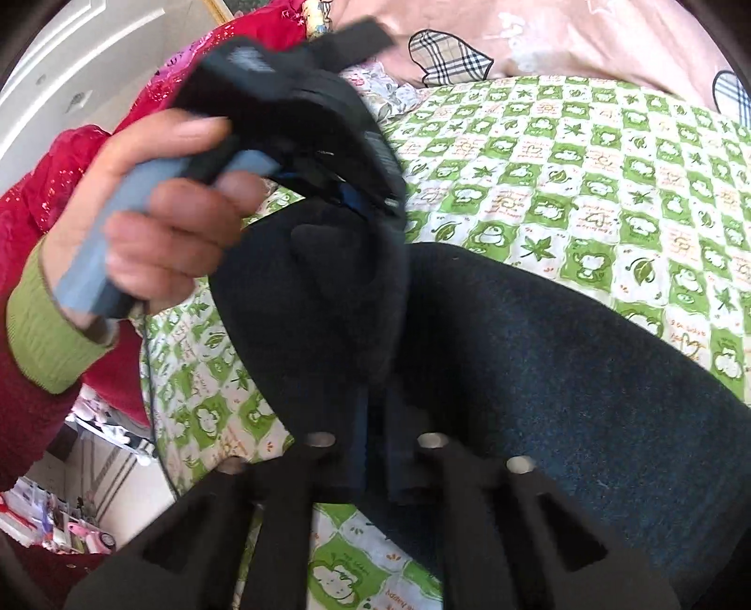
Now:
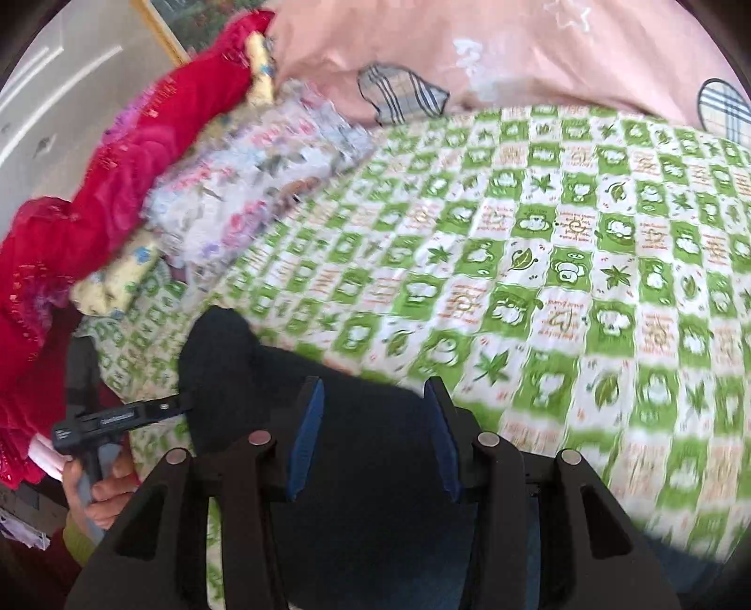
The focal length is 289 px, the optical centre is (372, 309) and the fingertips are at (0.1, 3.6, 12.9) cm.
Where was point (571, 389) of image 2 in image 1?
[611, 268]
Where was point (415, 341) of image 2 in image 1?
[462, 229]
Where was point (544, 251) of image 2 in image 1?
[577, 173]
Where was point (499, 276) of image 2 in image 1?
[538, 186]
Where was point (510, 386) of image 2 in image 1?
[556, 262]
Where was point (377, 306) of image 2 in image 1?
[426, 206]
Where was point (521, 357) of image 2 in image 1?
[563, 242]
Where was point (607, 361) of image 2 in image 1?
[640, 251]
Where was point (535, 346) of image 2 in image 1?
[575, 235]
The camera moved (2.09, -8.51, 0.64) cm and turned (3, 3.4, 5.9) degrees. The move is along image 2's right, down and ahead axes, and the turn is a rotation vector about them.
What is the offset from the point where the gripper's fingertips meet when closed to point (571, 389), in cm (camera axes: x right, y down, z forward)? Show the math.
In image 1: (611, 268)
Lens distortion: too large to triangulate
Depth by eye ≈ 14.4 cm
Right of the camera ≈ 12.4 cm
Down from the camera ≈ 5.0 cm
From the fingertips = (right, down, depth) - fingertips = (12.4, 5.0, 14.4) - (0.1, 3.6, 12.9) = (12.3, 1.4, 1.5) cm
Would closing now pinch that exact spot? no
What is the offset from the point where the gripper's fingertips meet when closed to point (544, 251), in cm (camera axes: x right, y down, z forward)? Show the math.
In image 1: (577, 173)
Lens distortion: too large to triangulate
Depth by eye ≈ 20.6 cm
Right of the camera ≈ 14.3 cm
Down from the camera ≈ -4.8 cm
From the fingertips = (right, down, depth) - fingertips = (14.3, -4.8, 20.6) - (0.1, 3.6, 12.9) = (14.2, -8.4, 7.7) cm
Would closing now pinch that exact spot? no
